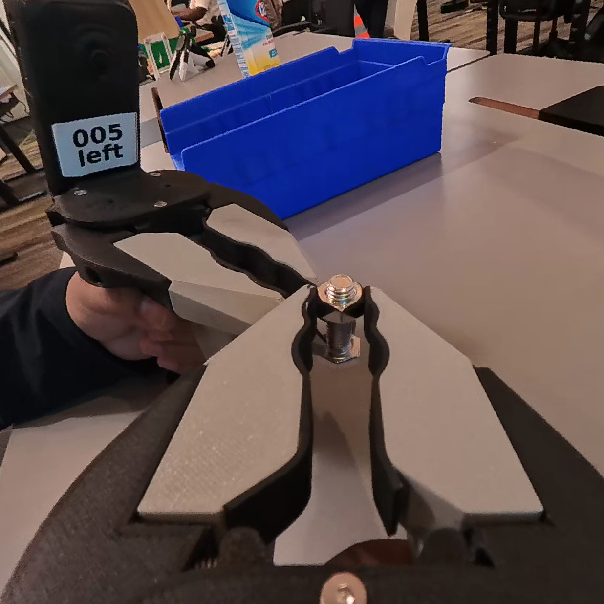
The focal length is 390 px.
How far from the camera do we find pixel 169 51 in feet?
5.617

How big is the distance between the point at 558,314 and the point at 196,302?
8.44 inches

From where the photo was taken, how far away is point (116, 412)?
29.0 centimetres

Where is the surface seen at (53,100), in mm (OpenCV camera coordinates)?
(-104, -85, 187)

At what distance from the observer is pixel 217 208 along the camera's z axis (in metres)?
0.210

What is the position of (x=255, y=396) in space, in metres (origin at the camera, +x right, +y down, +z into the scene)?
(-0.009, 0.021, 0.086)

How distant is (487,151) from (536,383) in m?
0.312

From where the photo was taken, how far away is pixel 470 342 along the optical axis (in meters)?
0.235

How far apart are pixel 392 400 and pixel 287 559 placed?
0.450ft

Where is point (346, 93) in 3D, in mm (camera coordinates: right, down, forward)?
(45, -190, 374)

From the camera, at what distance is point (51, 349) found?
28.9 cm

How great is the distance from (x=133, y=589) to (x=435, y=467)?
4.9 cm

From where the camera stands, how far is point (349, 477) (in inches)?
7.68

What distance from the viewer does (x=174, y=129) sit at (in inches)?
21.05

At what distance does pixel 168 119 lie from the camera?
529mm

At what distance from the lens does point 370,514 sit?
178mm
